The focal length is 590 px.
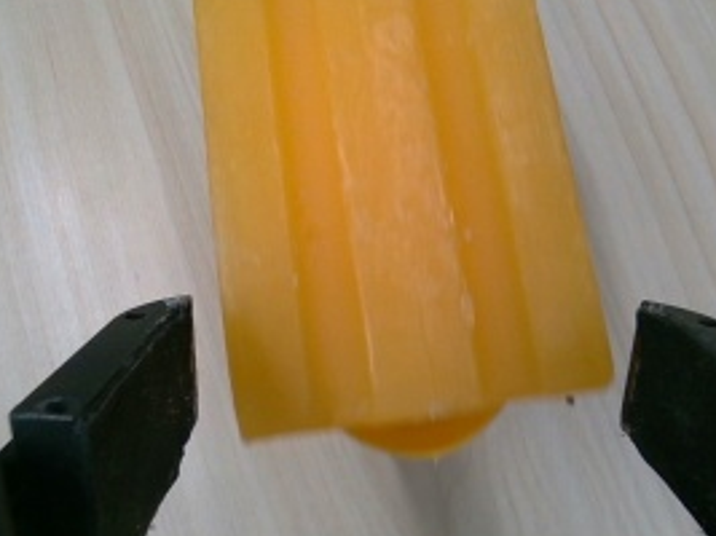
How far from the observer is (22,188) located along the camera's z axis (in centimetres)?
20.1

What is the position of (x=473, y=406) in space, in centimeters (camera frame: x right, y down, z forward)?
(2.0, 2.5, 10.3)

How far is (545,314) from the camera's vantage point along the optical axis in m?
0.106

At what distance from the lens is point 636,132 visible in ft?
0.678

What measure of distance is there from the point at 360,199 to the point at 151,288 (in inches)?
4.38

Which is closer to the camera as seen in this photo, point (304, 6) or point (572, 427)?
point (304, 6)

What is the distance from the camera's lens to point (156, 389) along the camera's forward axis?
0.260ft

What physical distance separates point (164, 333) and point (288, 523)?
0.393ft

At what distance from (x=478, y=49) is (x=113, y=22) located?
0.517 feet

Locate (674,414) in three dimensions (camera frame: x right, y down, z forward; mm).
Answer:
(45, 21, 83)

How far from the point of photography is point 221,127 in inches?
4.47

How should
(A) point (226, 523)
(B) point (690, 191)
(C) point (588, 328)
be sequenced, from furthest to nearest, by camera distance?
(B) point (690, 191) > (A) point (226, 523) > (C) point (588, 328)

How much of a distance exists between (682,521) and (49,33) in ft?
0.896

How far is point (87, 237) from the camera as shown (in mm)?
198

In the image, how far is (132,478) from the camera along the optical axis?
0.073 m

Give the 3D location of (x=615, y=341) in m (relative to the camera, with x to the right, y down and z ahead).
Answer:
(0.085, 0.024, 0.192)

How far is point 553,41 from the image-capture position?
21.4 centimetres

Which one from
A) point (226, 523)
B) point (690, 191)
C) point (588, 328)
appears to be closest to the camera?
point (588, 328)

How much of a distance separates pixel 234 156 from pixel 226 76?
0.68 inches

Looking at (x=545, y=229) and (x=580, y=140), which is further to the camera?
(x=580, y=140)

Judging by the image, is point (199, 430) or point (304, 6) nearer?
point (304, 6)

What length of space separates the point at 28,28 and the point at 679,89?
0.779 ft

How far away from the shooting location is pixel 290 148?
113 millimetres
